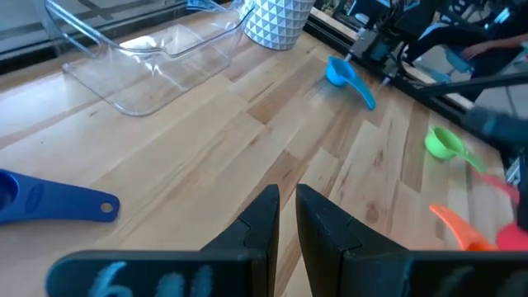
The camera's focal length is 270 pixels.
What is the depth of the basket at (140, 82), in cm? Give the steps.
True size ≈ 26.1 cm
Edges: (59, 57), (232, 57)
Size in pixels = 232 - 59 = 173 px
Depth = focal length * true size / size in pixels = 270 * 26.1 / 173 = 40.7 cm
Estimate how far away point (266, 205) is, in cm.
8.3
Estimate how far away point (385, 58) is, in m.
0.64
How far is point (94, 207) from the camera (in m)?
0.25
